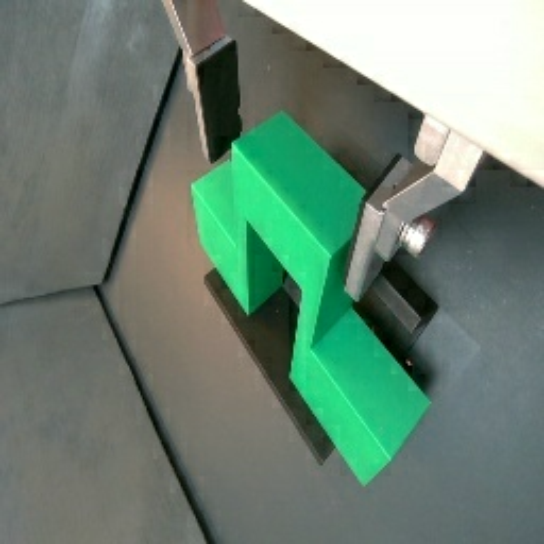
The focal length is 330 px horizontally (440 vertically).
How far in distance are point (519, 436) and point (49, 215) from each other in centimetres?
41.1

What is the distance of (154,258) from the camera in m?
0.330

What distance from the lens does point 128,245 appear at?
355 millimetres

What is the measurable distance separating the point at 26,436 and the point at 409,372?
1.152 feet

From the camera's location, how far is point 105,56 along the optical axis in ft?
0.973

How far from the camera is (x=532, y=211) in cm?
15.7

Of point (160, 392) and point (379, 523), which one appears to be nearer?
point (379, 523)

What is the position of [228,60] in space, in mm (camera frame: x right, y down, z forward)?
(-16, -69, 143)

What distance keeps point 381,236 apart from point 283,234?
0.045m

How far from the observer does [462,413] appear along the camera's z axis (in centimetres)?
17.4

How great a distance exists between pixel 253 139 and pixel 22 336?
361 mm

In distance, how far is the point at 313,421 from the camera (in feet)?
0.625

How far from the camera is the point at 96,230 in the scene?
353 mm

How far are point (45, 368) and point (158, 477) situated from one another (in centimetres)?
15.8

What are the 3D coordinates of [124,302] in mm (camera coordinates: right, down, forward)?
(-155, 26, 362)

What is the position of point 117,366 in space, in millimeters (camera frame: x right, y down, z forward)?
(-156, 75, 348)

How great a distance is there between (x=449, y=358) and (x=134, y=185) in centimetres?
31.3

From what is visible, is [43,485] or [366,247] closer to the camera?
[366,247]

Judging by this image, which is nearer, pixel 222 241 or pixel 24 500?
pixel 222 241

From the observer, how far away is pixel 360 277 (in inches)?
4.65

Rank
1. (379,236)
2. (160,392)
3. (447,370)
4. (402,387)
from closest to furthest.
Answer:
(379,236), (402,387), (447,370), (160,392)

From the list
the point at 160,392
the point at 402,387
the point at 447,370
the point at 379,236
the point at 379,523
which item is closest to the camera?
the point at 379,236

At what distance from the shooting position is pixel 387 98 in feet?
0.642
